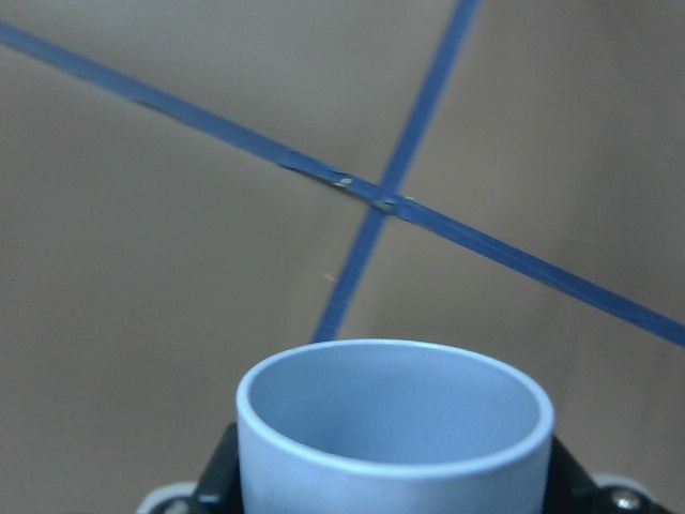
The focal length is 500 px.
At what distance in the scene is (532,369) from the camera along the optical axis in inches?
9.25

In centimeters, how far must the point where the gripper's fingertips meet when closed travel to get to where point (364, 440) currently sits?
0.6

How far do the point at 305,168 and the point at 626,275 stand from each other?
16.4cm

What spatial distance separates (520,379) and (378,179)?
4.32 inches

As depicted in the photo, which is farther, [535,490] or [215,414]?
[215,414]

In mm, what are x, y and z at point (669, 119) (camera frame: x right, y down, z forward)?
(162, -70, 246)

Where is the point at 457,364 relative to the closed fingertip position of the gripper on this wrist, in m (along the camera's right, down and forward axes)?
(0.027, -0.021, 0.011)

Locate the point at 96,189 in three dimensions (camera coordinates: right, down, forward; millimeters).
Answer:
(-113, -32, 227)

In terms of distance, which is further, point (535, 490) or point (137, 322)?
point (137, 322)

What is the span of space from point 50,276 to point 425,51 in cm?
20.4

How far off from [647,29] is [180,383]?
28.5cm

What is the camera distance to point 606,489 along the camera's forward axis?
0.109 m

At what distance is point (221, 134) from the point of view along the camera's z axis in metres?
0.232

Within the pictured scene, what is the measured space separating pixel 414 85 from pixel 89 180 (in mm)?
158

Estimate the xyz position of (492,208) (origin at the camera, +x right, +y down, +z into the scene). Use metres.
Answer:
(0.072, -0.024, 0.239)

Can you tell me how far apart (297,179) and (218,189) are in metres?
0.036

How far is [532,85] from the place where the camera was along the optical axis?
0.797 feet

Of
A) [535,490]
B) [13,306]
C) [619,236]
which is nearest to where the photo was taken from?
[535,490]

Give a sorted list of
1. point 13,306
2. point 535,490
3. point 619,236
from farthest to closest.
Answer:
point 619,236
point 13,306
point 535,490

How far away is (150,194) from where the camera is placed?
228 mm

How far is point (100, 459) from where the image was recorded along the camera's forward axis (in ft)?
0.723

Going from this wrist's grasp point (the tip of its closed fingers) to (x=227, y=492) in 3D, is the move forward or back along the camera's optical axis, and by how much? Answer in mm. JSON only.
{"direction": "back", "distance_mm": 44}

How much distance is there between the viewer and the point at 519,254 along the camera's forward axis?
0.782 feet

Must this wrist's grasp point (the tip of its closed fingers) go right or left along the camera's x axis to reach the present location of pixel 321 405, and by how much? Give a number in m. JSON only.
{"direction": "left", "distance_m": 0.019}

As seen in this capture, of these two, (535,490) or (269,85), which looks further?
(269,85)

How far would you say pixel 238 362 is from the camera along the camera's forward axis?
22.7 centimetres

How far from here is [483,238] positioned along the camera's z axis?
9.35 inches
